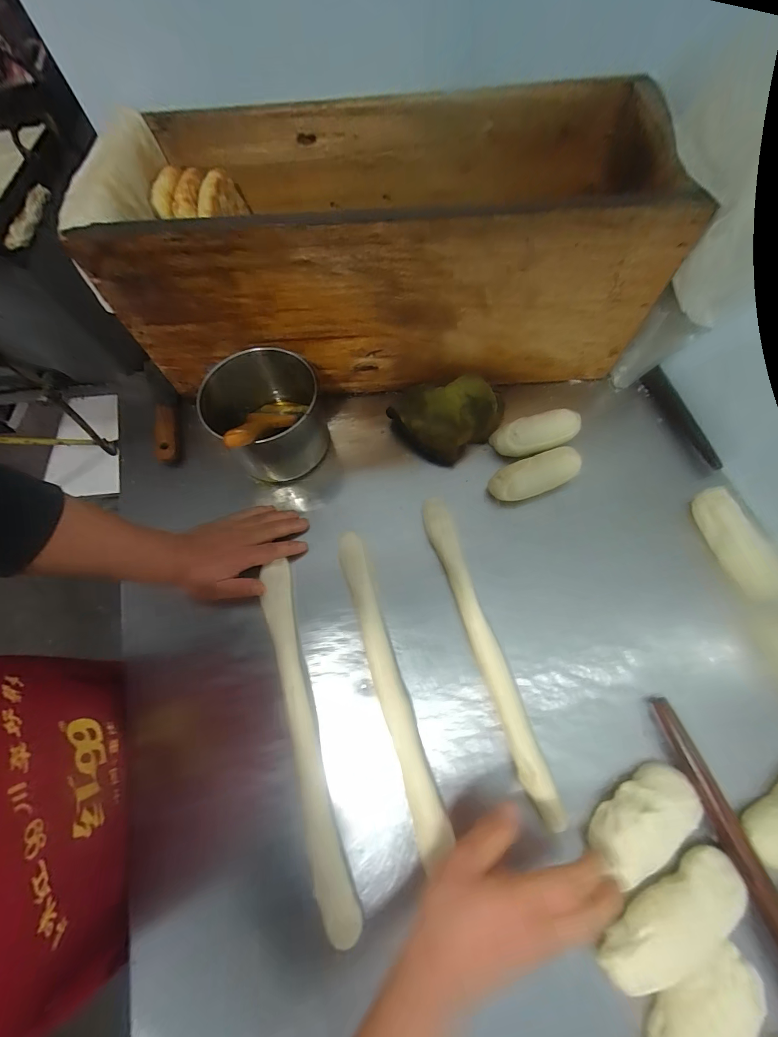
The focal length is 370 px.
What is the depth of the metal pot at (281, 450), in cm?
48.8
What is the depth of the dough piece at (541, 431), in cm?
50.3
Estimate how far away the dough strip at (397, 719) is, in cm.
41.4
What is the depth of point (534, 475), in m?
0.466
